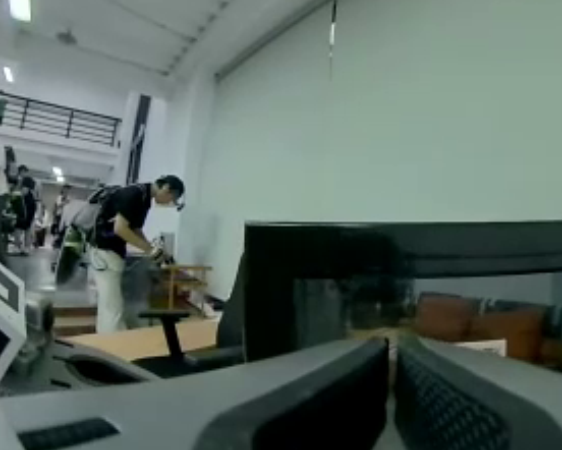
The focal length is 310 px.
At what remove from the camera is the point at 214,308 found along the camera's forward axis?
2649mm

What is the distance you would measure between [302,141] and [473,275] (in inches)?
65.90

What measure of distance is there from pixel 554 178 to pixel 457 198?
1.198ft

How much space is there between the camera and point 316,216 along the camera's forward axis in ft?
5.44

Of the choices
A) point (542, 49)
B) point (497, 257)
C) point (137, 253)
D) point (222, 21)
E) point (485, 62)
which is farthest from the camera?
point (137, 253)

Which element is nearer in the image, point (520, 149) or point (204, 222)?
point (520, 149)

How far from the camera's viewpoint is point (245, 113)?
7.996 ft

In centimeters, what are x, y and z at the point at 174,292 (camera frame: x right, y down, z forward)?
(-81.0, 49.9, 242.5)

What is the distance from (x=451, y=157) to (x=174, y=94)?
3.48 meters

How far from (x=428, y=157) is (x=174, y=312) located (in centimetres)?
134.7

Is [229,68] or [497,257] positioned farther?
[229,68]

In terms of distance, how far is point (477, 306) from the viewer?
0.20m

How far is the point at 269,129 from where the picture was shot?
210.3 centimetres

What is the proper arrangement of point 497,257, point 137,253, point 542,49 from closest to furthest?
point 497,257 < point 542,49 < point 137,253

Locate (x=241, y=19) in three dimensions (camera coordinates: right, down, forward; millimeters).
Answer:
(-412, -1573, 2208)

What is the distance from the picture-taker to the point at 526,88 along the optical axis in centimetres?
74.7

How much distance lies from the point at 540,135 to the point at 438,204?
461 mm

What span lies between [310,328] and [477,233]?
151 millimetres

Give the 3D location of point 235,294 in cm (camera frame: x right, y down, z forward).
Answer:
(-23.8, 34.9, 163.8)

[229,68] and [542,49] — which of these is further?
[229,68]

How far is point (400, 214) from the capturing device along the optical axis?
120.7 centimetres

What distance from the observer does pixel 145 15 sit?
2570mm

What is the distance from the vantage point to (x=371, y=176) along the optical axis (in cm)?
134.0
